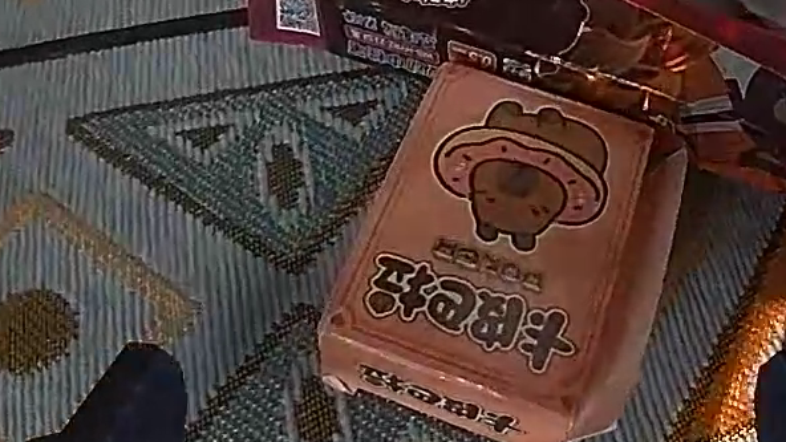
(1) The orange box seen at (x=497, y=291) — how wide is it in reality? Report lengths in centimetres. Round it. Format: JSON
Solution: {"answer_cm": 5}
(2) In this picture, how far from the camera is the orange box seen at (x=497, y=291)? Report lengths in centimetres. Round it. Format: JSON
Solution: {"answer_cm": 12}
